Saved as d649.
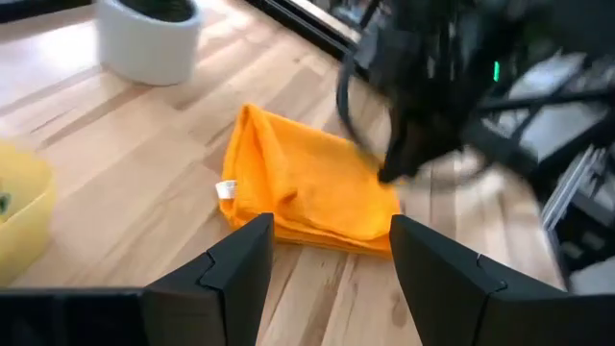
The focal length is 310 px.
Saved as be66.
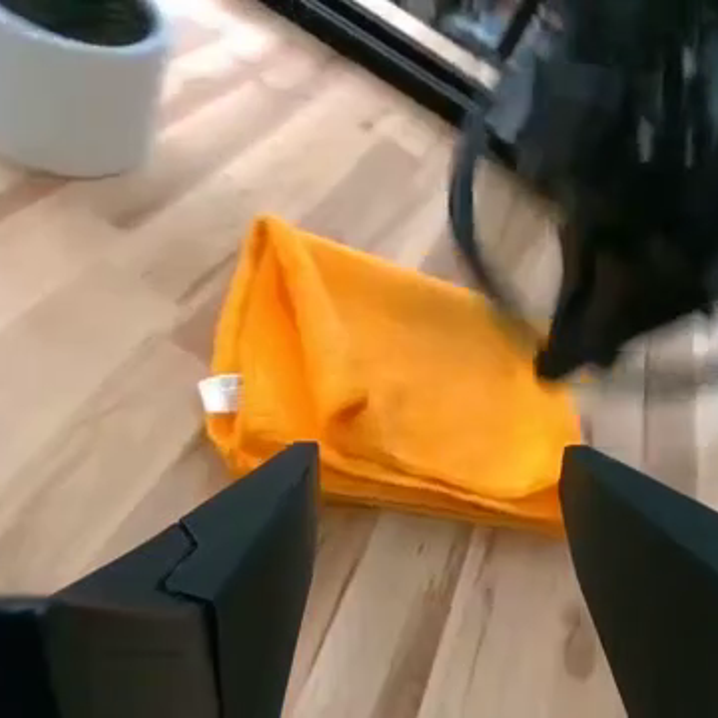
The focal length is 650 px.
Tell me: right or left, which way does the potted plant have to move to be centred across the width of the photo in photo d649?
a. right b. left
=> a. right
